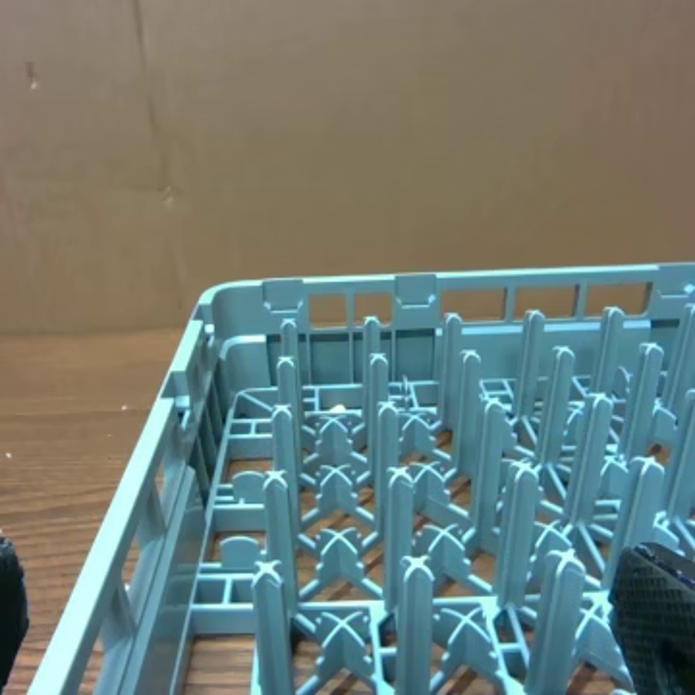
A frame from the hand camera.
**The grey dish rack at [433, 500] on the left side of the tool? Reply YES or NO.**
NO

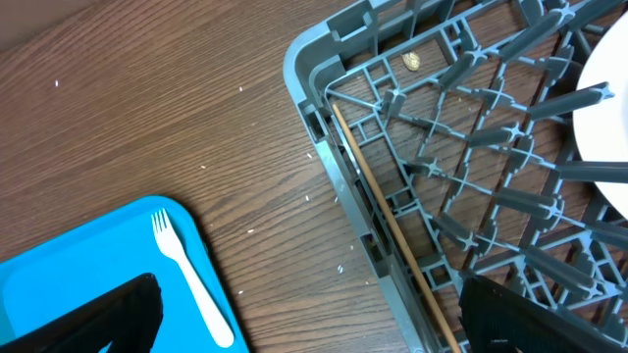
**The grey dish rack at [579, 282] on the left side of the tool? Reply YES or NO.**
NO

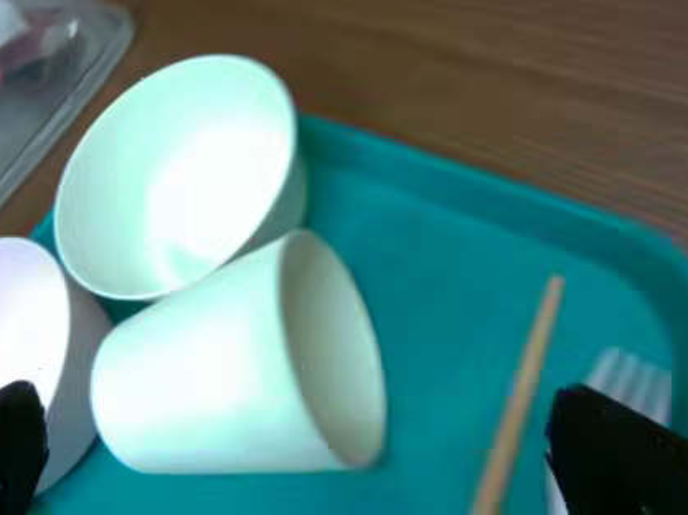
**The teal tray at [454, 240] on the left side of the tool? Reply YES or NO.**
NO

